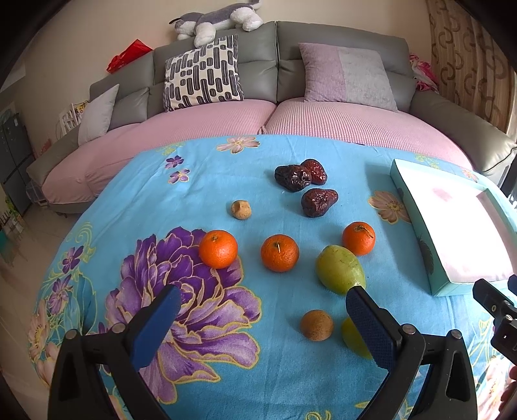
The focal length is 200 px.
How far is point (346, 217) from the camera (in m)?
0.23
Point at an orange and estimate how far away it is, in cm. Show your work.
Position in the image: (279, 251)
Edges: (262, 244), (296, 261)
Span in the image = sqrt((296 - 262)^2 + (261 - 244)^2) = 38 px
Physical span ≈ 3.4 cm
Depth = focal length * physical span / span in the image = 200 * 3.4 / 38 = 17.9 cm
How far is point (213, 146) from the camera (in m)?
0.38
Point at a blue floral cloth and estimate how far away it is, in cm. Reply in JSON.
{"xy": [234, 355], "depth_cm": 13.3}
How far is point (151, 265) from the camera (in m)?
0.19
